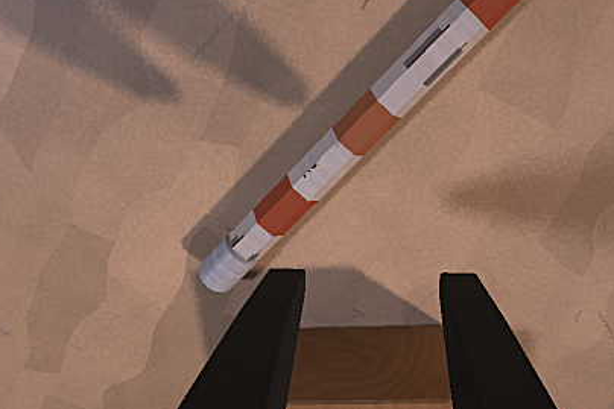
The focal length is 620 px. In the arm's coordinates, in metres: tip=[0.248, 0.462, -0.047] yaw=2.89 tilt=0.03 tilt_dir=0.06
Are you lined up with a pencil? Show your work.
Pencil: at (400, 87)
Where the gripper would land: (379, 196)
Offset right in the picture ≈ 0.004 m
Offset up in the picture ≈ 0.026 m
Picture right, in the arm's axes = (cos(yaw), sin(yaw)) = (cos(2.89), sin(2.89)) = (-0.969, 0.249)
Picture up, in the arm's axes = (-sin(yaw), cos(yaw)) = (-0.249, -0.969)
Move = offset right * picture right + offset up * picture up = 0.004 * (-0.969, 0.249) + 0.026 * (-0.249, -0.969) = (-0.010, -0.024) m
New position = tip + move = (0.248, 0.462) + (-0.010, -0.024) = (0.238, 0.438) m
Length of the move = sqrt((-0.010)^2 + (-0.024)^2) = 0.026 m
Lined up (within 0.02 m)? 0.026 >= 0.02, so no
